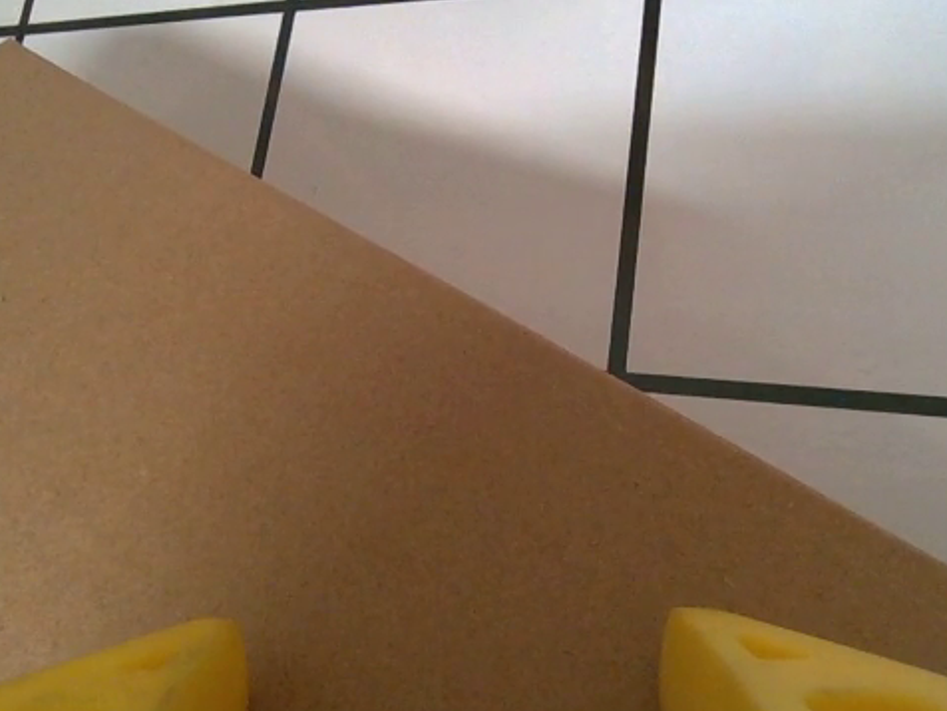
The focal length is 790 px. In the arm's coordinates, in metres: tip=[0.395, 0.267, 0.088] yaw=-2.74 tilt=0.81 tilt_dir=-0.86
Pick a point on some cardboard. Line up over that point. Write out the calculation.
Cardboard: at (120, 397)
Spot straight below the gripper: (472, 652)
Error right in the picture ≈ -0.057 m
Error up in the picture ≈ 0.039 m
Picture right, in the arm's axes = (cos(yaw), sin(yaw)) = (cos(-2.74), sin(-2.74)) = (-0.920, -0.391)
Picture up, in the arm's axes = (-sin(yaw), cos(yaw)) = (0.391, -0.920)
Move = error right × picture right + error up × picture up = -0.057 × (-0.920, -0.391) + 0.039 × (0.391, -0.920) = (0.068, -0.014) m
Goal = tip + move = (0.395, 0.267) + (0.068, -0.014) = (0.463, 0.253) m
Length of the move = √(0.068² + (-0.014)²) = 0.069 m
Lined up to begin with (within 0.02 m)? 0.069 ≥ 0.02, so no
